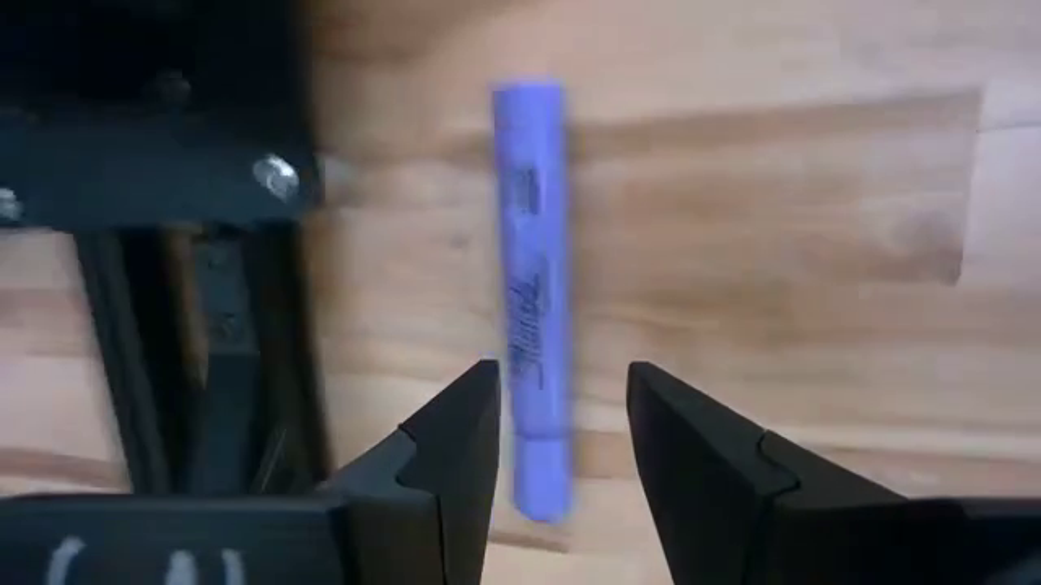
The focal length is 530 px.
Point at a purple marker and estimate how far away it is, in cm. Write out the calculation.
Pixel: (534, 325)
Edge pixels: (527, 83), (546, 521)
Apparent span = √((546 − 527)² + (521 − 83)²) = 438 px
Real span ≈ 11.8 cm
Depth = focal length × real span / apparent span = 530 × 11.8 / 438 = 14.3 cm
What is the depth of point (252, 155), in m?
0.136
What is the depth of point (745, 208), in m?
0.129
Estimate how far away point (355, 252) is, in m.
0.162
